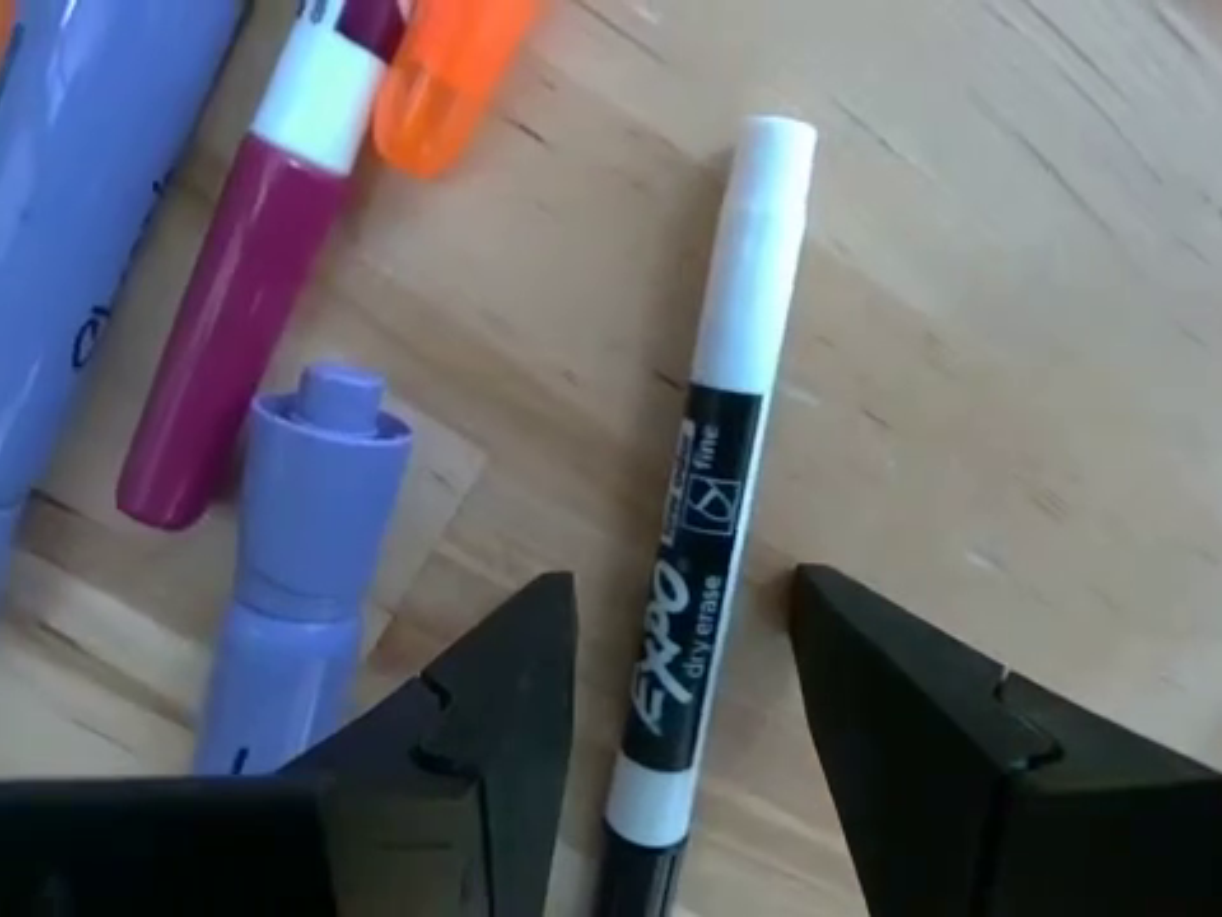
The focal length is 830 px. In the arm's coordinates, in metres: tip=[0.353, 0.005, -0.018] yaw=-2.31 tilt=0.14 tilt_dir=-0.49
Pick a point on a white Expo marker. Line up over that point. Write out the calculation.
White Expo marker: pixel (709, 485)
Where the gripper would land: (694, 600)
Gap right in the image ≈ 0.000 m
Gap up in the image ≈ 0.019 m
Image right, in the arm's axes = (cos(yaw), sin(yaw)) = (cos(-2.31), sin(-2.31)) = (-0.674, -0.739)
Image up, in the arm's axes = (-sin(yaw), cos(yaw)) = (0.739, -0.674)
Move = gap right * image right + gap up * image up = 0.000 * (-0.674, -0.739) + 0.019 * (0.739, -0.674) = (0.014, -0.013) m
Target = tip + move = (0.353, 0.005) + (0.014, -0.013) = (0.367, -0.008) m
Distance to move = sqrt(0.014^2 + (-0.013)^2) = 0.019 m
Lined up before the move (within 0.02 m)? 0.019 < 0.02, so yes
